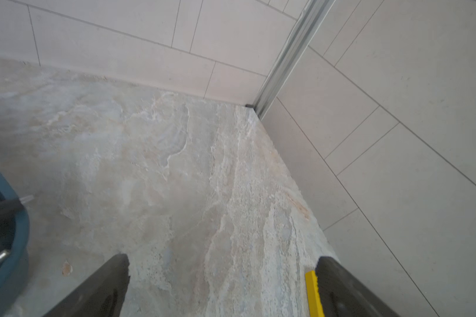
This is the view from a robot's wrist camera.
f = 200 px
* **the dark nozzle at column 3, row 207 side relative to gripper (left/right):** Left
* **TCP to the dark nozzle at column 3, row 207 along tool axis:** 3.7 centimeters
